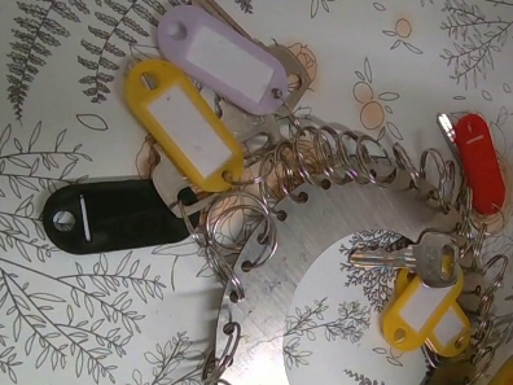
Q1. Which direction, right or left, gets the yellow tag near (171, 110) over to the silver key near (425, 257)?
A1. right

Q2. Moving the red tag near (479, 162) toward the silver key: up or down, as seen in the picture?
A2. down

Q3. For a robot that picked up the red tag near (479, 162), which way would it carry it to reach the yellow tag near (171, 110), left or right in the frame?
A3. left

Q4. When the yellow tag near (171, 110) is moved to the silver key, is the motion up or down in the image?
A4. down

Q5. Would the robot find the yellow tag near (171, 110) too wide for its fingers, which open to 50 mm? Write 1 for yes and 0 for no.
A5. 0

